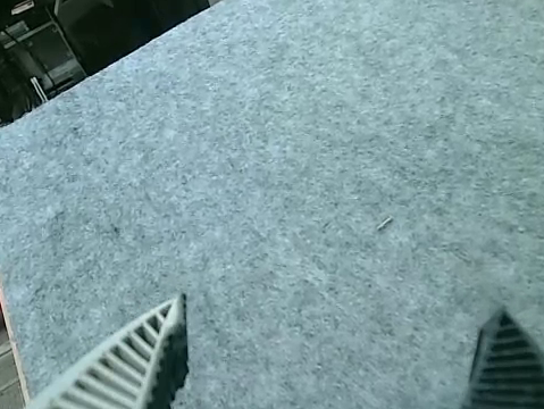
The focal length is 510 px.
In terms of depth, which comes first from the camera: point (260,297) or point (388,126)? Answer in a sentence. Point (260,297) is closer.
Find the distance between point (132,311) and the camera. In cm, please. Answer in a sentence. The depth is 27 cm.
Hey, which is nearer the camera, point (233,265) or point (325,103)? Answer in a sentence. Point (233,265) is closer to the camera.
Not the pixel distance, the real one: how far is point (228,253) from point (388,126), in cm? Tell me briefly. About 12 cm apart.
